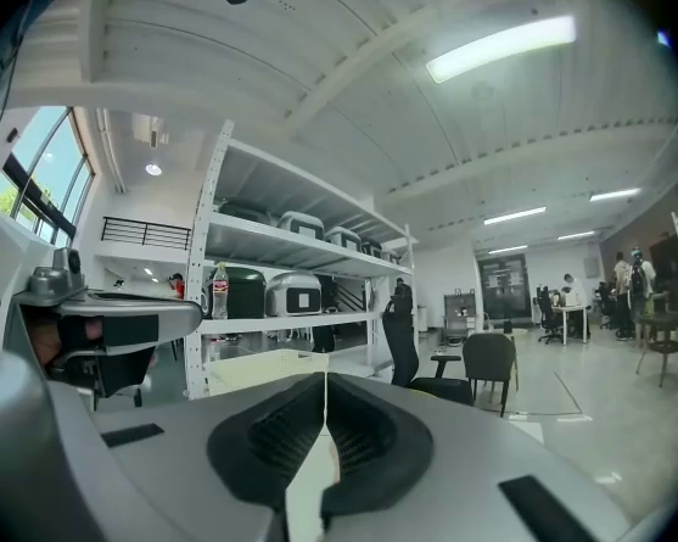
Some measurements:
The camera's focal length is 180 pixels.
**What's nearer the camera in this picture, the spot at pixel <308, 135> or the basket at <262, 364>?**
The basket at <262, 364> is nearer.

